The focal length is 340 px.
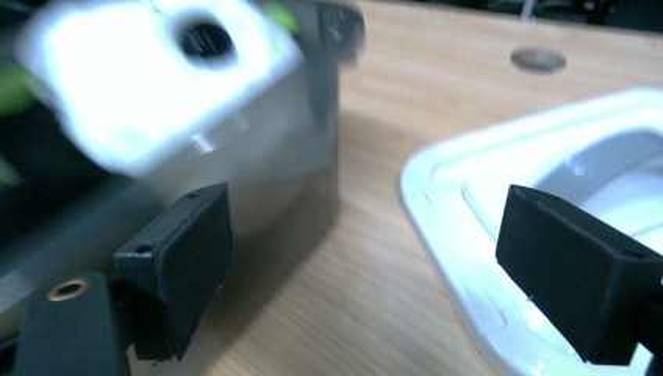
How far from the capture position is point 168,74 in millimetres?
131

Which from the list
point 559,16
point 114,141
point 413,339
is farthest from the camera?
point 559,16

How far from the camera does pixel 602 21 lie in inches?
28.85

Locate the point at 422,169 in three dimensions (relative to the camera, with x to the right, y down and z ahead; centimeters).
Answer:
(6.5, -1.3, 23.8)

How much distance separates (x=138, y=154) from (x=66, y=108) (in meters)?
0.034

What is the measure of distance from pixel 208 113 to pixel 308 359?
13.1 centimetres

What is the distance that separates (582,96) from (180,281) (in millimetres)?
347

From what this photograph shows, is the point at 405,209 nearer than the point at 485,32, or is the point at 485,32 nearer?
the point at 405,209

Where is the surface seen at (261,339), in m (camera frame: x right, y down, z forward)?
(-0.037, 0.082, 0.185)

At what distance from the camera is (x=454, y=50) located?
1.193 ft

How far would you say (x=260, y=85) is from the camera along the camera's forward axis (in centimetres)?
13.3

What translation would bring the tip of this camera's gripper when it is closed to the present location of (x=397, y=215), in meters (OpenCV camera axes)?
(0.037, 0.010, 0.117)

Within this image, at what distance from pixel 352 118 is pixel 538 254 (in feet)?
0.792

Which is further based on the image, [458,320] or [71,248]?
[458,320]

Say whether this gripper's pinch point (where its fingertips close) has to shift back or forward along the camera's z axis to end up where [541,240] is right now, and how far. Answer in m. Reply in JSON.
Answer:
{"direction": "back", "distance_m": 0.033}

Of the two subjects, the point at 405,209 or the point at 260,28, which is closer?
the point at 260,28

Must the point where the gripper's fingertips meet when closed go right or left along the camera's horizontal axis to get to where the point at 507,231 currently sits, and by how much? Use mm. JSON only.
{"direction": "right", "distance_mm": 39}

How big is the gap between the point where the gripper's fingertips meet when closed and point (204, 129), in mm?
63

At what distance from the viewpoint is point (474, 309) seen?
174 mm

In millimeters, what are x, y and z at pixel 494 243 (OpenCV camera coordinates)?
(100, 33, 205)

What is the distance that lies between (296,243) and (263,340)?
2.45 inches

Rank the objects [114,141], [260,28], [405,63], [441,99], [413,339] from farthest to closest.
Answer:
[405,63] → [441,99] → [413,339] → [260,28] → [114,141]

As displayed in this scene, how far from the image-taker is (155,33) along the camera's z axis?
0.137 meters

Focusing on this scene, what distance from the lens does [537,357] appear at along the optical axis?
15.5 cm

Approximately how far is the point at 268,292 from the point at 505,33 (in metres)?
0.372

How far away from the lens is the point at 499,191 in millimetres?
233

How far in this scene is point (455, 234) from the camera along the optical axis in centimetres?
21.0
